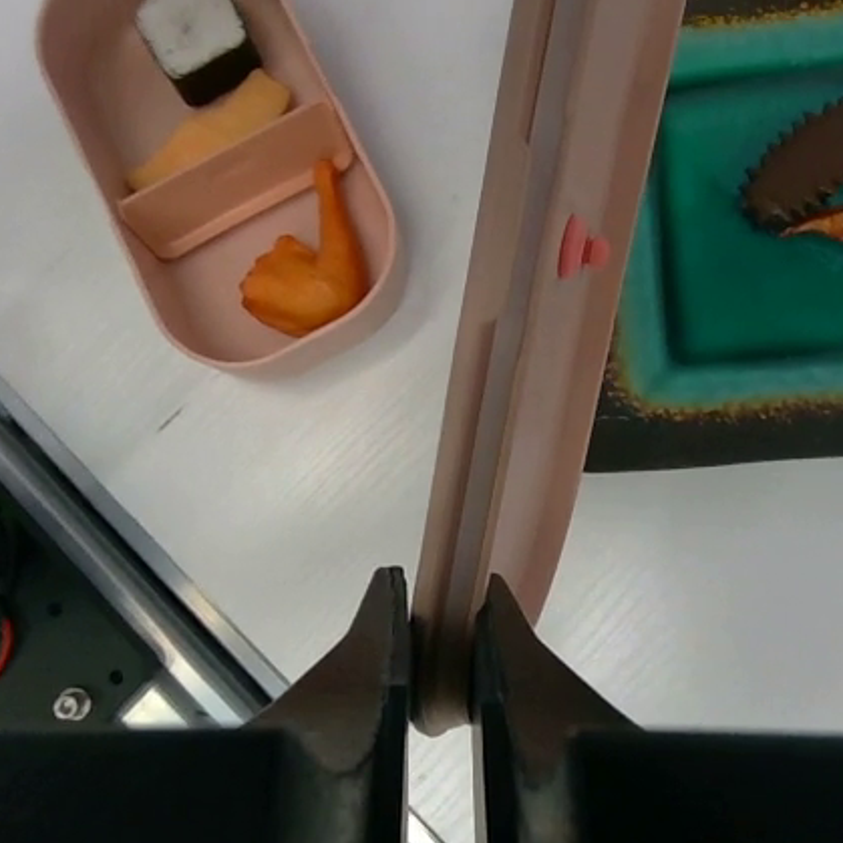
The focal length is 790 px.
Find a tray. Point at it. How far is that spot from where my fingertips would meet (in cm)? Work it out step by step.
Where the fingertips would meet: at (443, 578), depth ≈ 14.9 cm
Tray: at (196, 230), depth ≈ 33.9 cm
Ahead = object depth − fingertip depth = 33.9 − 14.9 = 19.0 cm
Right of the fingertips ≈ -10.9 cm
Down from the fingertips ≈ -12.5 cm
Straight-line distance = √(ahead² + right² + down²) = √(19.0² + (-10.9)² + (-12.5)²) = 25.2 cm
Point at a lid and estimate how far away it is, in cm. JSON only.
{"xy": [554, 246], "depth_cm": 11.4}
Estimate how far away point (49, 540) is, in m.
0.343
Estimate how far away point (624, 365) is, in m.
0.314
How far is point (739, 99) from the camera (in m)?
0.322
